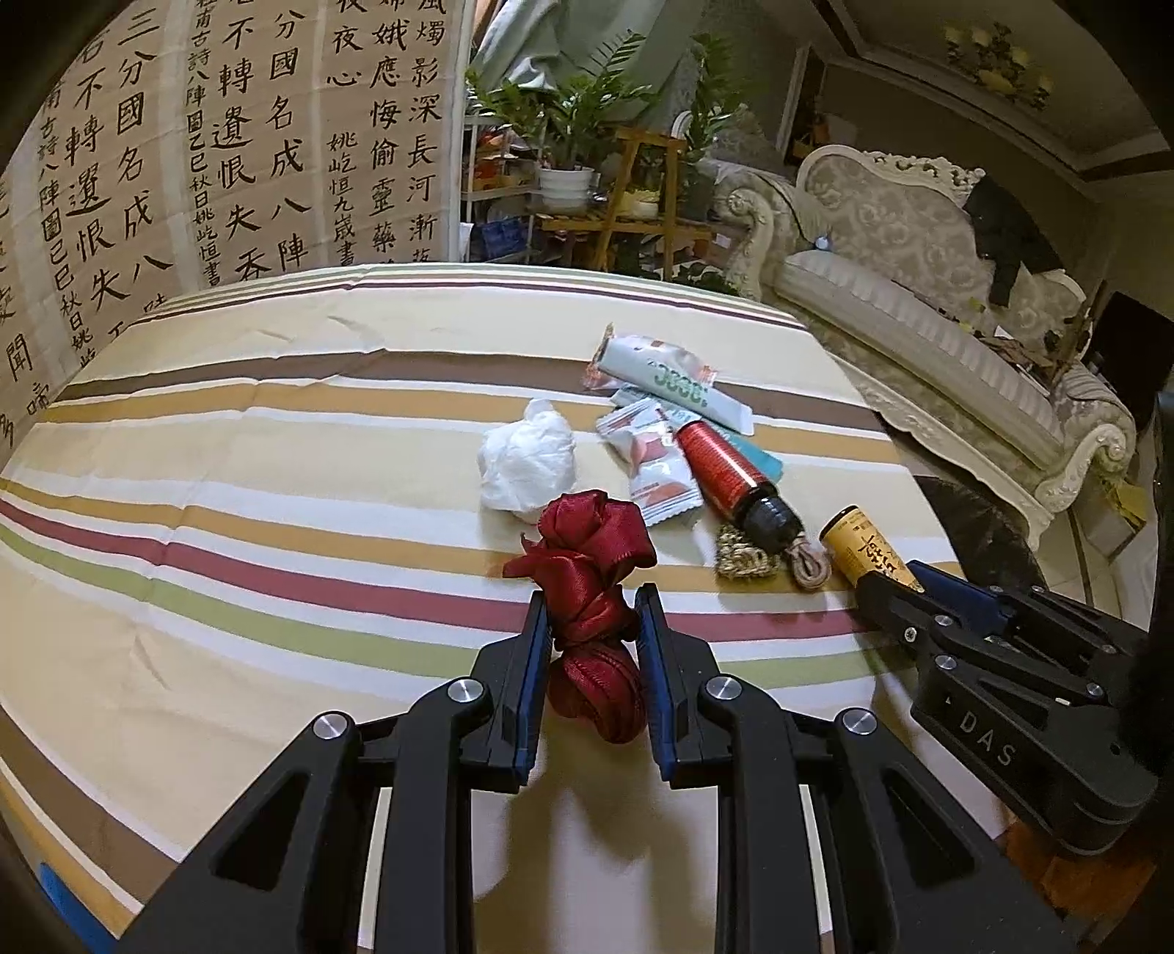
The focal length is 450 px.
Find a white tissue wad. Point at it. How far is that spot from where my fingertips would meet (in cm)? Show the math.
Where the fingertips would meet: at (591, 610), depth ≈ 13.1 cm
White tissue wad: at (523, 459), depth ≈ 15.6 cm
Ahead = object depth − fingertip depth = 15.6 − 13.1 = 2.5 cm
Right of the fingertips ≈ -2.4 cm
Down from the fingertips ≈ -4.7 cm
Straight-line distance = √(ahead² + right² + down²) = √(2.5² + (-2.4)² + (-4.7)²) = 5.8 cm
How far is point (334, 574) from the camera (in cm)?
14.6
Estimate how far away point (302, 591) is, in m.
0.138
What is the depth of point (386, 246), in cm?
81.5
